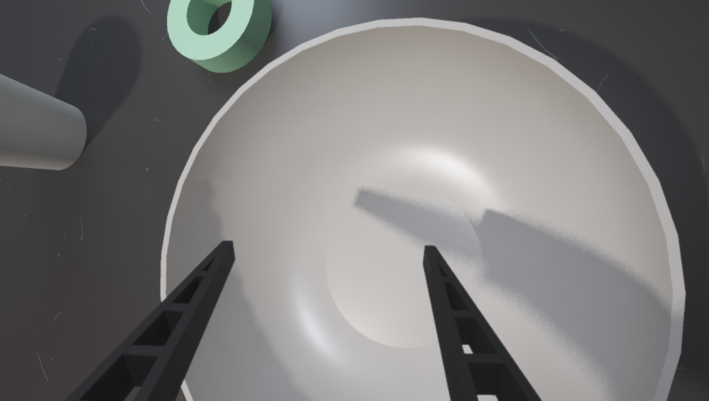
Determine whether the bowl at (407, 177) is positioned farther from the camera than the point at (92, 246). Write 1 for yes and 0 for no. 0
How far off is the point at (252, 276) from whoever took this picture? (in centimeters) 21.1 cm
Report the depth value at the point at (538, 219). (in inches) 6.9 in
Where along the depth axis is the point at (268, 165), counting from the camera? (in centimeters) 20.9 cm
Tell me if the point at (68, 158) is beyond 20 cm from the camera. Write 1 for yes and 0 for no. 1
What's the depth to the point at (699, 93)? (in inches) 6.7 in
